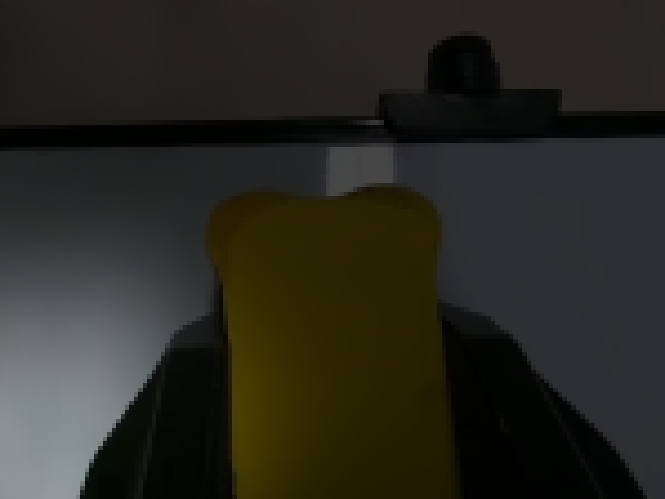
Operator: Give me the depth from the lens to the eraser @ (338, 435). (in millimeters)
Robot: 77 millimetres.
